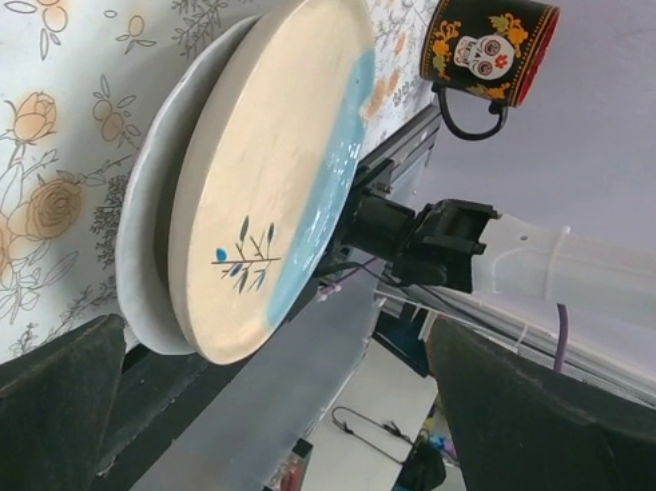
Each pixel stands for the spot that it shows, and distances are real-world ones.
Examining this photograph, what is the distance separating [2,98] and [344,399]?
8.975 feet

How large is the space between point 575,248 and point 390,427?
239.9 centimetres

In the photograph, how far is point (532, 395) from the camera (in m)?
0.09

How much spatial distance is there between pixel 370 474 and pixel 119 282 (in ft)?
8.37

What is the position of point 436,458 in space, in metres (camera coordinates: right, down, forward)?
(0.536, 1.060, 2.619)

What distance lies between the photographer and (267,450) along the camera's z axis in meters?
0.70

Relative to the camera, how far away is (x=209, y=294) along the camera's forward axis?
24.8 cm

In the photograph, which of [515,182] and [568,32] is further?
[515,182]

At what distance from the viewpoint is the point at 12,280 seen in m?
0.20

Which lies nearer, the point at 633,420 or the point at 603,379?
the point at 633,420

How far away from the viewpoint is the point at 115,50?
0.20 metres

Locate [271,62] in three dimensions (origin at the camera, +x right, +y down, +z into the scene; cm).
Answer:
(-2.4, -7.6, 21.9)

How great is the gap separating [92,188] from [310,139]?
12.1cm

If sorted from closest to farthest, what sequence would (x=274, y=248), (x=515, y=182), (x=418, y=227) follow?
(x=274, y=248), (x=418, y=227), (x=515, y=182)

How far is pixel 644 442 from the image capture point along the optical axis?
66 millimetres

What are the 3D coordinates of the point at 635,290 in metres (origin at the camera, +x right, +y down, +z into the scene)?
(0.242, 0.036, 0.433)

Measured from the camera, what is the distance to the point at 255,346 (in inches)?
12.60

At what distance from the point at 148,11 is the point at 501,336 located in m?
0.80

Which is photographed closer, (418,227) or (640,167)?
(418,227)

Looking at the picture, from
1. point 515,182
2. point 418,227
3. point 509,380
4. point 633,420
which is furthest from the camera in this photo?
point 515,182

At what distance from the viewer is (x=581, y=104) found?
27.27 inches

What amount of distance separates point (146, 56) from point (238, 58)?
49mm

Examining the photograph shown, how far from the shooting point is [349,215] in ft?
1.81
